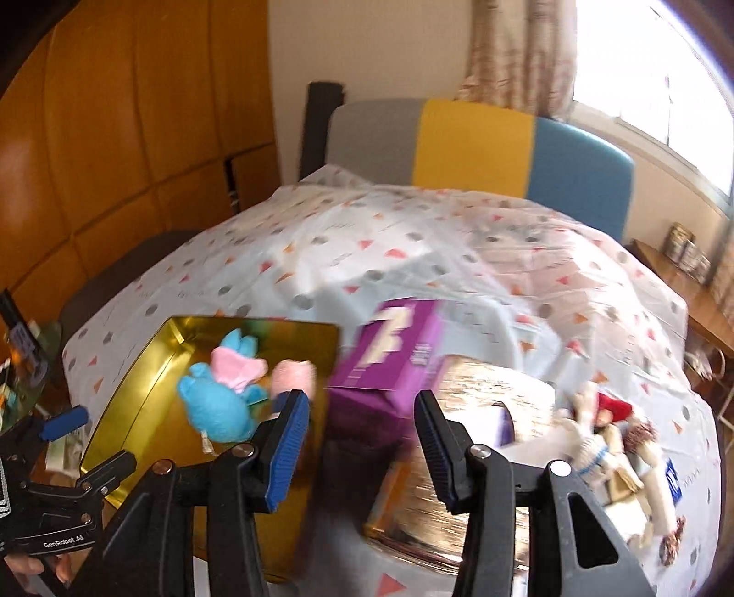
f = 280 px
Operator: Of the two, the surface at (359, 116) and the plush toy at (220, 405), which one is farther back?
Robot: the surface at (359, 116)
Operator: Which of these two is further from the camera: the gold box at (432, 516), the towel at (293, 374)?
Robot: the towel
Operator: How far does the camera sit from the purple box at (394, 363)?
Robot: around 18.2 centimeters
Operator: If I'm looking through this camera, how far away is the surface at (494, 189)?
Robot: around 75.1 centimeters
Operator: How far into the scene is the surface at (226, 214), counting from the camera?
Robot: around 120.9 centimeters
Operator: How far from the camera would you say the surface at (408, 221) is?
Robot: around 62.4 centimeters
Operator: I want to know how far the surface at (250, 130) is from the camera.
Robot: around 112.3 centimeters
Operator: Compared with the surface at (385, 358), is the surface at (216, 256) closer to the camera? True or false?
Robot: false
